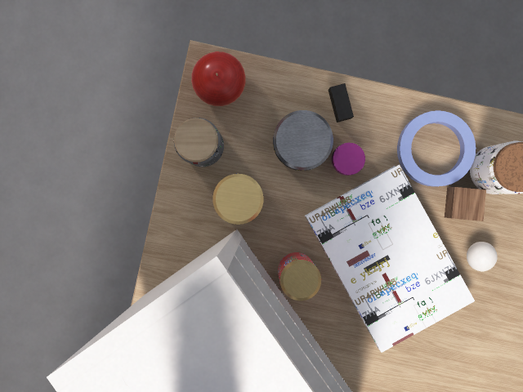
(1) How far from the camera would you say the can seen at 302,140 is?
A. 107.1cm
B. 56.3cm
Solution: A
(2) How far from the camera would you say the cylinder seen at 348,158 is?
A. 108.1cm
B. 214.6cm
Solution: A
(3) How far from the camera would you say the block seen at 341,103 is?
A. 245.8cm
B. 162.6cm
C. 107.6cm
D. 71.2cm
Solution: C
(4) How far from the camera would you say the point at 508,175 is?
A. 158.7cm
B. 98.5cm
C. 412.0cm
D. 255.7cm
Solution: B
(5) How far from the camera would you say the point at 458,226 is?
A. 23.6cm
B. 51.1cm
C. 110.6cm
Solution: C
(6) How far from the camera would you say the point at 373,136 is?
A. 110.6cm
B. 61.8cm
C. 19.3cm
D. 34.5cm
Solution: A
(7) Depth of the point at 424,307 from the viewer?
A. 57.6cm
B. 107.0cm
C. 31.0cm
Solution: B
